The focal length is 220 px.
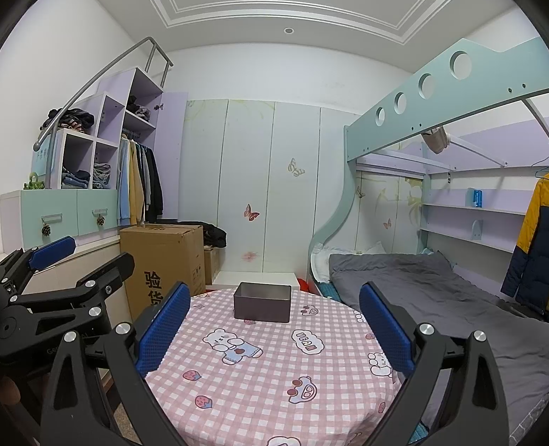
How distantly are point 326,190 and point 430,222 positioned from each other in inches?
43.35

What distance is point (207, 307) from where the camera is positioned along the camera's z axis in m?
0.554

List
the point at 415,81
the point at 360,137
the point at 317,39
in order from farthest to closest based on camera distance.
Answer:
1. the point at 317,39
2. the point at 360,137
3. the point at 415,81

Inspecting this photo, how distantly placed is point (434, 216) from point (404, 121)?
4.092ft

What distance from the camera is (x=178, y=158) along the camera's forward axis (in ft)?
5.251

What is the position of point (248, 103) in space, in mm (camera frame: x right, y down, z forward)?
(-223, -1010, 1640)

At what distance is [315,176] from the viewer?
1729 mm

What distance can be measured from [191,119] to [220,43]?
0.895 meters

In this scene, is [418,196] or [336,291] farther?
[418,196]

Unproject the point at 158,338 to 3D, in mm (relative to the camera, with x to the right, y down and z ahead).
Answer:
(-47, 47, 71)

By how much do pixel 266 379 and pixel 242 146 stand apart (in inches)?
64.98

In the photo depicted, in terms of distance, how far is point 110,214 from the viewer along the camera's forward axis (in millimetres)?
1034

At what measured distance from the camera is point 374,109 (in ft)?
3.677

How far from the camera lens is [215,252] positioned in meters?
1.596

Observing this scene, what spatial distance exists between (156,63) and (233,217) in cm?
177.3

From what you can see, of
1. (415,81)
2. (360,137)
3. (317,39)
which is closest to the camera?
(415,81)

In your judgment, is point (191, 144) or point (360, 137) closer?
point (360, 137)

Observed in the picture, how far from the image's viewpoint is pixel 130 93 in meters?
1.318

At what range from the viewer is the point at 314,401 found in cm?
25.2

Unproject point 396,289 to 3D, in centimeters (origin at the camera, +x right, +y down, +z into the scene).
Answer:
(72.4, 39.4, 110.9)

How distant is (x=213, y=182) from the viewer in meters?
1.694

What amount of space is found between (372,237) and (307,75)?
1.587 m

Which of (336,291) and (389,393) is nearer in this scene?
(389,393)
